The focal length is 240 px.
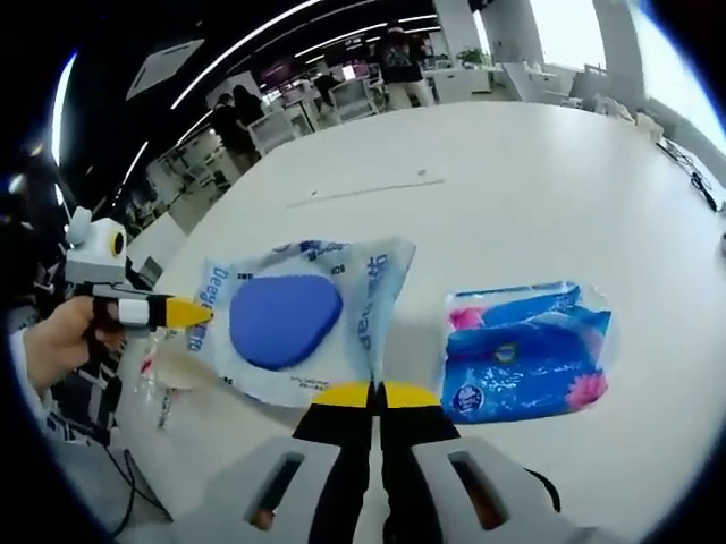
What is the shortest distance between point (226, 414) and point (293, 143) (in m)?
0.984

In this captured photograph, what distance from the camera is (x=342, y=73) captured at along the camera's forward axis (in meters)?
2.261

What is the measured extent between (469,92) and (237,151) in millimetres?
3098

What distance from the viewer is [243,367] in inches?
6.15

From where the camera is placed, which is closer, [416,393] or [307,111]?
[416,393]

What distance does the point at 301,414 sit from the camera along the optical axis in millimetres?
173

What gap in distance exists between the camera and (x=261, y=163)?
808mm

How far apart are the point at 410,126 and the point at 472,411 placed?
65.4 cm

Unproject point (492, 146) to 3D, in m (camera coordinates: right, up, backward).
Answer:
(0.228, 0.249, -0.370)

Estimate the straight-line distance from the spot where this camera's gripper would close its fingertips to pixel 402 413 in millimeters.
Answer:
49

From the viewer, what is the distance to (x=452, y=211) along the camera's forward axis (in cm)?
27.9

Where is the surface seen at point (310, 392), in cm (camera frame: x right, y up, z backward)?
(-3.9, -7.2, -13.2)

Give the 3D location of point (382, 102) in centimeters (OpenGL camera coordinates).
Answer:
(11.5, 219.2, -244.1)

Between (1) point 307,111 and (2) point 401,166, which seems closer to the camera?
(2) point 401,166

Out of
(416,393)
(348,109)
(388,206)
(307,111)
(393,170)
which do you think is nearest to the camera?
(416,393)

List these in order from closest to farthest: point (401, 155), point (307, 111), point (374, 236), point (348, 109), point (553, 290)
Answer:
point (553, 290) < point (374, 236) < point (401, 155) < point (348, 109) < point (307, 111)

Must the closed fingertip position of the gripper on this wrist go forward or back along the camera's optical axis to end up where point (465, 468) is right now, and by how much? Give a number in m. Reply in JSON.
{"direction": "back", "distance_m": 0.080}

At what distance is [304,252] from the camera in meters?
0.193

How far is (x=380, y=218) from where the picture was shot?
1.019 ft

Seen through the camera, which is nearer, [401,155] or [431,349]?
[431,349]

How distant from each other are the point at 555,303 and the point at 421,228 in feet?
0.558

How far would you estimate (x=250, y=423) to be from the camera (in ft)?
0.573

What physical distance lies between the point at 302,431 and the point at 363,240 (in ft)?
0.799

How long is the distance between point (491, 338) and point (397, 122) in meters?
0.687

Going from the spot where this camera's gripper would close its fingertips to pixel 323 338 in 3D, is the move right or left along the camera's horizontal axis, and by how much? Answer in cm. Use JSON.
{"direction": "left", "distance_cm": 4.3}

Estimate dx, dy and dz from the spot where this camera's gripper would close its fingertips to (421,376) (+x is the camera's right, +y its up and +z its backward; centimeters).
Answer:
(2.5, -2.1, -4.1)

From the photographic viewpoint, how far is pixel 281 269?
0.197m
